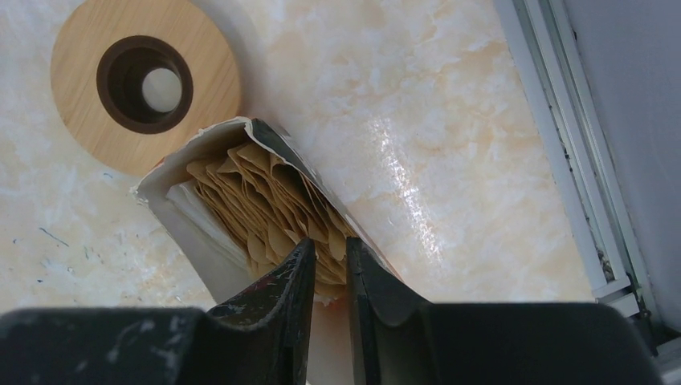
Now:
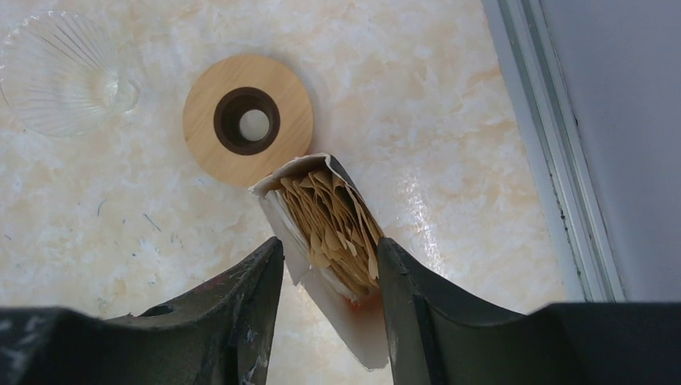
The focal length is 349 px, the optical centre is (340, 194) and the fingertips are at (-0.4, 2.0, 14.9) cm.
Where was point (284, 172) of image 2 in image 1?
[188, 154]
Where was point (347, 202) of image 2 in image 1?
[294, 185]
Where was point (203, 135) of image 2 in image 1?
[88, 113]
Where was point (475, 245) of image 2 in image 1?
[467, 206]
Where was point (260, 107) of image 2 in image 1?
[162, 62]
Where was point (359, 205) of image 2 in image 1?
[311, 188]
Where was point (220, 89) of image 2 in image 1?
[97, 44]
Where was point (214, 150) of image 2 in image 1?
[109, 132]
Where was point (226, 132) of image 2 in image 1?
[121, 105]
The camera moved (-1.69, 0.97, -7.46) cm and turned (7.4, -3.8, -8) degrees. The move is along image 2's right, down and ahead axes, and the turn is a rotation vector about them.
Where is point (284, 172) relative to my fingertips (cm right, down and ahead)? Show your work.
In image 1: (188, 154)
Lens distortion: small
Without the rotation = (188, 154) rotated by (-7.4, 3.8, 8) degrees = (220, 181)
Parallax in x = 220 - 284 = -64 px
Pixels from centre = 220 - 340 = -120 px
Depth = (focal length × move right - pixels from centre × move ahead) / parallax = (349 × (-1.69) - (-120) × (-7.46)) / (-64) = (-589.81 - 895.2) / (-64) = -1485.01 / (-64) = 23.2 cm
Right of the camera = (x - centre x) × depth / focal length = (284 - 340) × 23.2 / 349 = -3.7 cm
Down from the camera = (y - centre y) × depth / focal length = (172 - 194) × 23.2 / 349 = -1.5 cm
From the fingertips = (right, down, depth) - fingertips = (-3.7, -1.5, 23.2) - (-0.4, 2.0, 14.9) = (-3.3, -3.5, 8.3) cm
Between the fingers? no
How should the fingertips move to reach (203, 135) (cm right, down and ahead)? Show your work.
In image 1: (88, 113)
Lens distortion: small
Without the rotation = (88, 113) rotated by (-7.4, 3.8, 8) degrees = (137, 131)
Parallax in x = 137 - 203 = -66 px
Pixels from centre = 137 - 340 = -203 px
Depth = (focal length × move right - pixels from centre × move ahead) / parallax = (349 × (-1.69) - (-203) × (-7.46)) / (-66) = (-589.81 - 1514.38) / (-66) = -2104.19 / (-66) = 31.9 cm
Right of the camera ≈ -12.6 cm
Down from the camera ≈ -5.5 cm
From the fingertips = (right, down, depth) - fingertips = (-12.6, -5.5, 31.9) - (-0.4, 2.0, 14.9) = (-12.2, -7.5, 17.0) cm
Between the fingers? no
